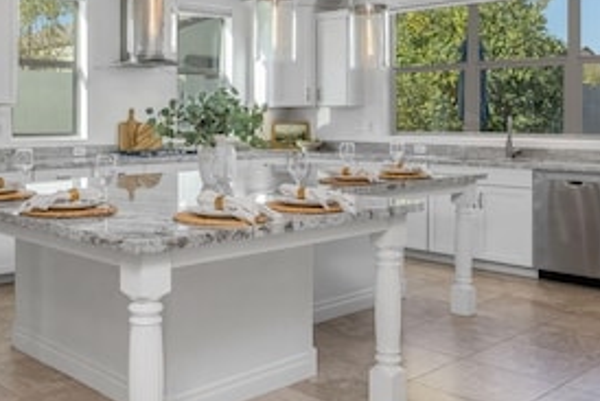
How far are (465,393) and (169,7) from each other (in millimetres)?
2130

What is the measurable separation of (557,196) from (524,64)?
4.48ft

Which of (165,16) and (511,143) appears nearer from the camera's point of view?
(165,16)

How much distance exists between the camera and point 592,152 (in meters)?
6.02

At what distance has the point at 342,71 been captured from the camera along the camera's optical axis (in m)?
7.19

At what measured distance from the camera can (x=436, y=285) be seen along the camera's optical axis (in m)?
5.54

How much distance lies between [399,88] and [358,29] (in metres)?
3.39

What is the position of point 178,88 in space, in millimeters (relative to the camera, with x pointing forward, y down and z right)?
(6967, -1082, -1181)

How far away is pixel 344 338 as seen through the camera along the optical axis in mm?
4155

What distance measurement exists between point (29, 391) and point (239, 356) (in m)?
0.94

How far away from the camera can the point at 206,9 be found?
7.04 meters

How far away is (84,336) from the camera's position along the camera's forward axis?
10.9 ft

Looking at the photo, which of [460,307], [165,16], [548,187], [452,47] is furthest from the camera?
[452,47]

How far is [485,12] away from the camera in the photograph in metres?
6.66

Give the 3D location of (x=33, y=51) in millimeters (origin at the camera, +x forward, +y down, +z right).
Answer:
(5799, -1231, -2209)

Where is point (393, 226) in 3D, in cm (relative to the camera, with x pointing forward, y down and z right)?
(309, 10, 36)

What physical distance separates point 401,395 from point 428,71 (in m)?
4.42

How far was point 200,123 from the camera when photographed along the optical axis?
6.53 metres

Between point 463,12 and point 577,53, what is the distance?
1096 mm

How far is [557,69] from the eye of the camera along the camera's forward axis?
248 inches

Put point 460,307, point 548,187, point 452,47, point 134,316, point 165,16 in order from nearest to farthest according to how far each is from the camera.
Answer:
point 134,316 < point 165,16 < point 460,307 < point 548,187 < point 452,47

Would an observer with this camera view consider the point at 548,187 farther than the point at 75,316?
Yes

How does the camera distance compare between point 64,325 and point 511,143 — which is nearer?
point 64,325
